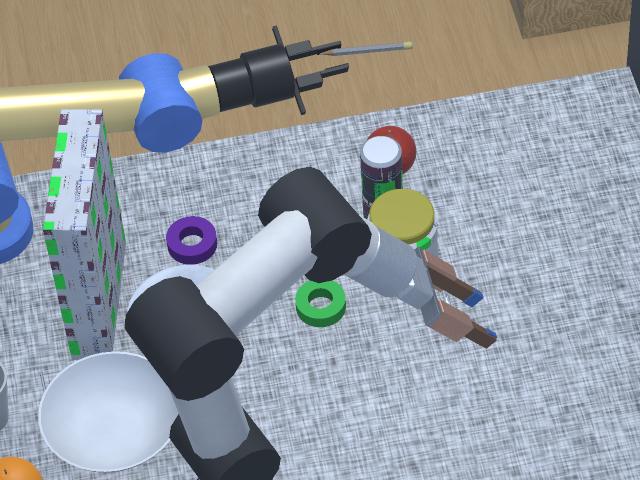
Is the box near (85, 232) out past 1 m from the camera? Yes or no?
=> yes
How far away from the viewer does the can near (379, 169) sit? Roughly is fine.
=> 3.0 m
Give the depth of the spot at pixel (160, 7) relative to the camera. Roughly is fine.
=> 4.4 m
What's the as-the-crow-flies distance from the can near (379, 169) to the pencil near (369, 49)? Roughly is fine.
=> 0.2 m
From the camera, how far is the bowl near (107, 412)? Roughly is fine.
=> 3.0 m
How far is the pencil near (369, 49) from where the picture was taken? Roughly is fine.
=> 3.1 m
